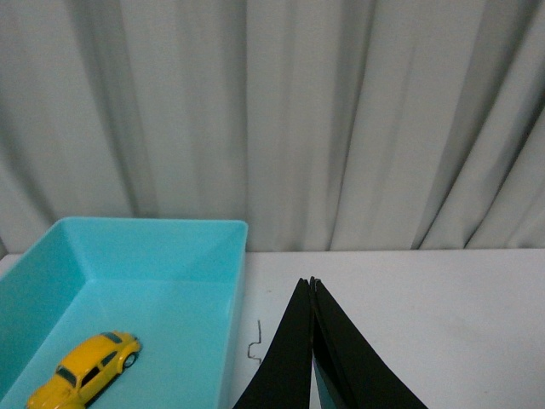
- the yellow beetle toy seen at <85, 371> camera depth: 316 millimetres
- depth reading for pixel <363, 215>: 490 millimetres
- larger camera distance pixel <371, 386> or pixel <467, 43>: pixel <467, 43>
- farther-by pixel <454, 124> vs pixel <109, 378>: 89 millimetres
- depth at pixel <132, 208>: 469 millimetres
